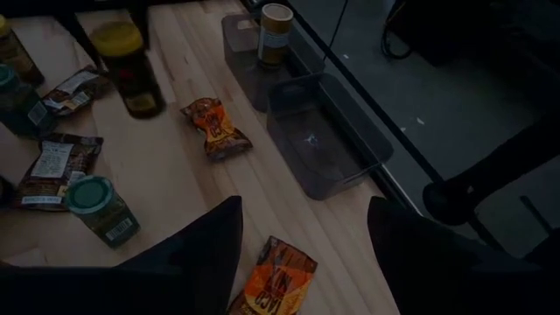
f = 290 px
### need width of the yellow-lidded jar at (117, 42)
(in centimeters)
About 4.3 centimeters across.

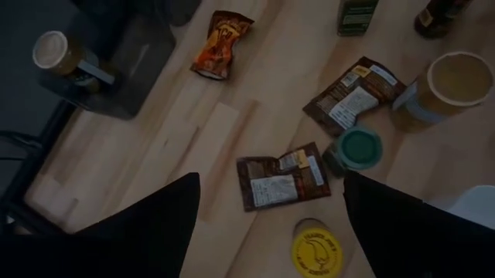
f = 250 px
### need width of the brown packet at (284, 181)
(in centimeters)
About 6.5 centimeters across.

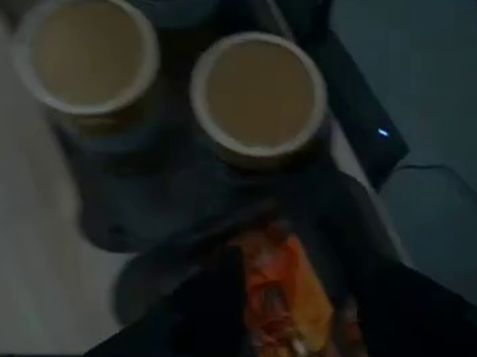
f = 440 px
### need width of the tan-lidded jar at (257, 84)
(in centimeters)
About 5.9 centimeters across.

